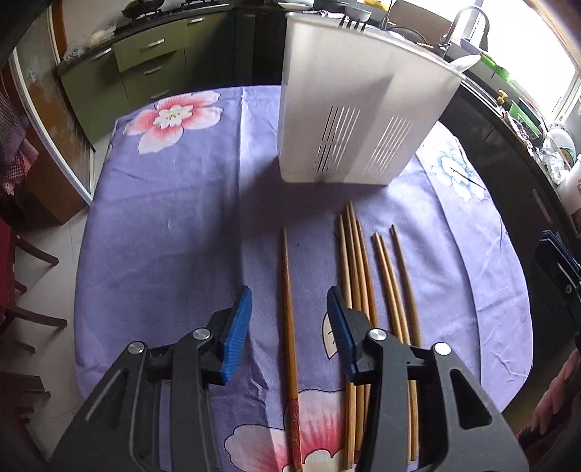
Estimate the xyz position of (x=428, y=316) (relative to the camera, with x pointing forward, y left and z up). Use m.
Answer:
(0.176, -0.135, -0.076)

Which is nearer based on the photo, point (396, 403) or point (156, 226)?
point (396, 403)

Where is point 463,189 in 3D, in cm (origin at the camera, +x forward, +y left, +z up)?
(27.0, -28.1, 7.8)

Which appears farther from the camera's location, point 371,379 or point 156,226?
point 156,226

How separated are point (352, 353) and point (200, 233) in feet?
0.532

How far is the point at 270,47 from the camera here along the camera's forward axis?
3.249 ft

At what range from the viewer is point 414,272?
0.195m

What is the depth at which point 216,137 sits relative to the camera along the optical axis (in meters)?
0.248

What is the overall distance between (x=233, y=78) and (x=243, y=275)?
1911 mm

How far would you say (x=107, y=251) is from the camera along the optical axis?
0.551ft

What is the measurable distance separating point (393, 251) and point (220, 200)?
17.7 cm

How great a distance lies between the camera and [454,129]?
543 mm

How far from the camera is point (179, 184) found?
0.690ft

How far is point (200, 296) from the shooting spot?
0.539 feet

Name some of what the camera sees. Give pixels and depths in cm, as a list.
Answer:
- tablecloth [163, 203]: 19.9 cm
- white holder [356, 120]: 15.3 cm

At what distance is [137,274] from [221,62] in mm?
1810

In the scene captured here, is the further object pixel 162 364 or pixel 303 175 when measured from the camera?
pixel 303 175

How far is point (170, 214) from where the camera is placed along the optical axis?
0.194 metres
